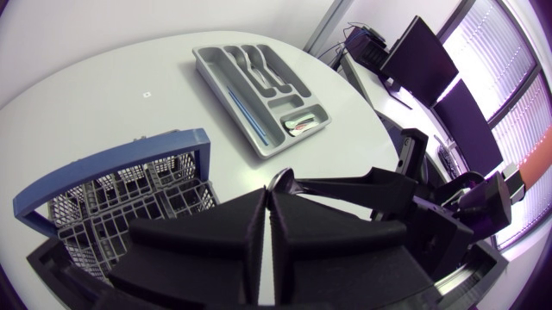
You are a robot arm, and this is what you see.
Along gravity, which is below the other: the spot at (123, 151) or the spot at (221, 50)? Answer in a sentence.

The spot at (221, 50) is lower.

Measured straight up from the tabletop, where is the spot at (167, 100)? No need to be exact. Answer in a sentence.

It's 0 in up.

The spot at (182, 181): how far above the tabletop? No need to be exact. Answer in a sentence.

It's 5 in up.

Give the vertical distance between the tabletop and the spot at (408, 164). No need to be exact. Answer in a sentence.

It's 11 in up.

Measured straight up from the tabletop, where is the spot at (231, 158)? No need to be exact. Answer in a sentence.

It's 0 in up.

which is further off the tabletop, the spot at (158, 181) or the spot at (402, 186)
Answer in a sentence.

The spot at (402, 186) is higher.

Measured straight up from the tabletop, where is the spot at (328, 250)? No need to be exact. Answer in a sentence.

Its height is 12 in.

